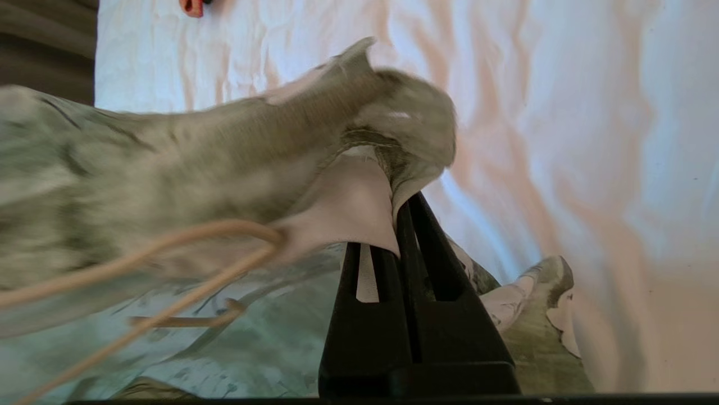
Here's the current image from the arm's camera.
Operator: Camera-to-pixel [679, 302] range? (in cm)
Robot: About 20.0 centimeters
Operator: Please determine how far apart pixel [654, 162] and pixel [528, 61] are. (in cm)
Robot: About 10.3 centimeters
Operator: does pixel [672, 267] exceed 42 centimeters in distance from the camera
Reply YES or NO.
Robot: NO
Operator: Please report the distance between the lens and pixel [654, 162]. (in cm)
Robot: About 21.0 centimeters
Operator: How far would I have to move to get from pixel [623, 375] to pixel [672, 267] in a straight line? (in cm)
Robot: About 6.9 centimeters
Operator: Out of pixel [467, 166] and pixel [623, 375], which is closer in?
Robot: Pixel [623, 375]
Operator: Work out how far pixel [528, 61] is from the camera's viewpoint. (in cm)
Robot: About 25.6 centimeters
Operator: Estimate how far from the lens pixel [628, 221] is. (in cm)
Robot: About 21.6 centimeters
